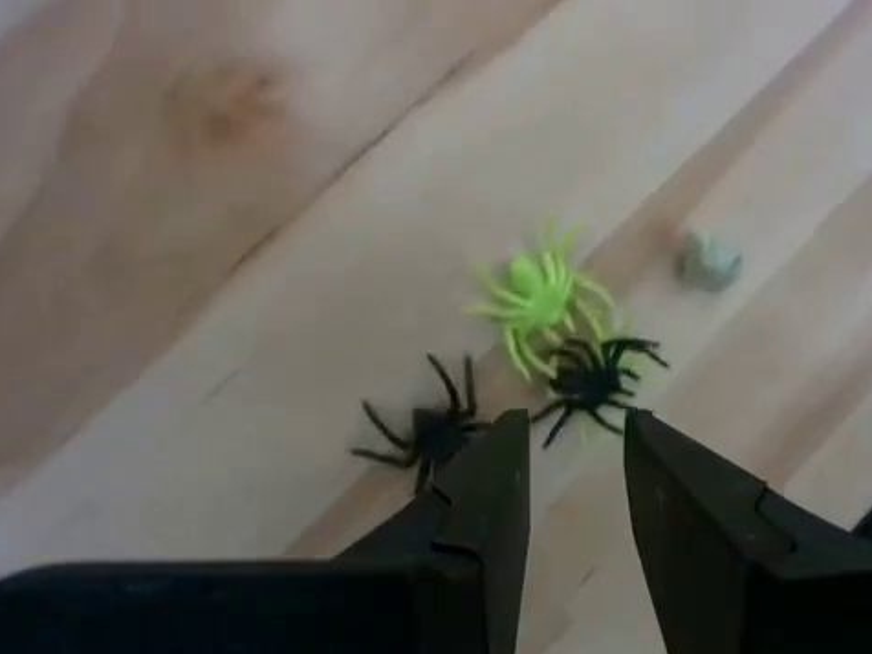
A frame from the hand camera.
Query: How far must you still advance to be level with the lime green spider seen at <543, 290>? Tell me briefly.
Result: The lime green spider seen at <543, 290>: 0.8 inches.
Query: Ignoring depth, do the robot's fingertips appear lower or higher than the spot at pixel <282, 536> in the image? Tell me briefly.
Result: The robot's fingertips are higher in the image.
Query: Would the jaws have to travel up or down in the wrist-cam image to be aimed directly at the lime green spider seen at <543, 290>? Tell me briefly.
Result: Up, in the image.
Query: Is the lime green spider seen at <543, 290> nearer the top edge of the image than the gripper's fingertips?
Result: Yes.
